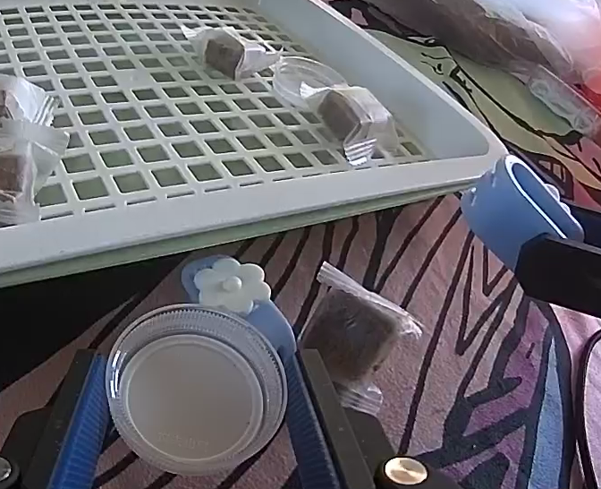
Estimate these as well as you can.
Is the separation between the spot at pixel (416, 193) and the camera under 0.1 m? Return a boolean.
False

Check: the spot at pixel (458, 244) nearer than 0.1 m to camera? Return a boolean.
False

Find the depth of the spot at pixel (522, 136).
Around 0.394 m.

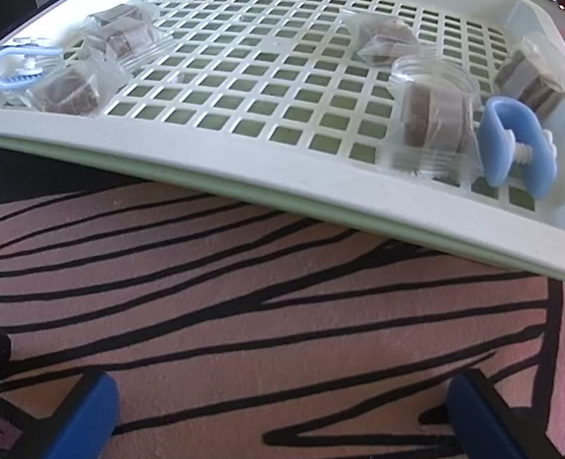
Is the separation between the spot at pixel (471, 125) and the camera under 0.06 m? Return a boolean.
False

Check: the spot at pixel (410, 252) nearer than 0.09 m to camera? Return a boolean.
False

Find the depth of the spot at pixel (459, 413).
Around 0.101 m.

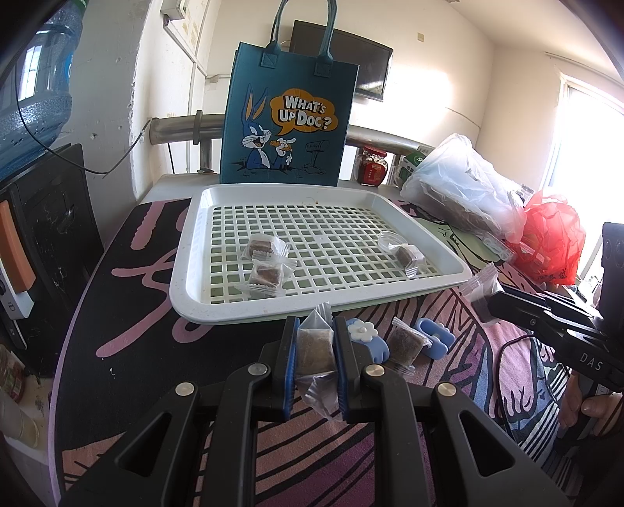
Is the separation between the spot at pixel (421, 287) and the camera under 0.3 m? Return a boolean.
True

Check: the spot at pixel (224, 422) nearer than 0.026 m to camera? Return a boolean.
False

Find the depth of the spot at pixel (382, 410).
Around 0.060 m.

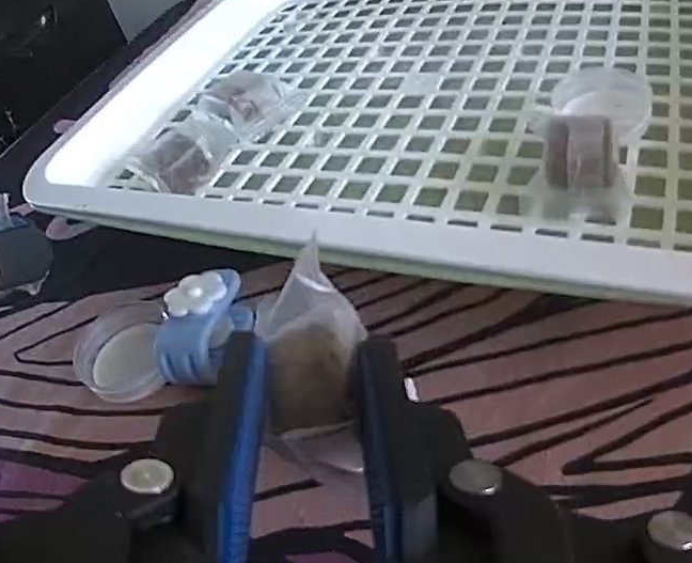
Is the separation between the spot at pixel (74, 462) and the camera under 0.4 m? Return a boolean.
True

Check: the spot at pixel (667, 299) nearer than 0.1 m to camera? Return a boolean.
False

Find the depth of the spot at pixel (528, 333).
Around 0.201 m.

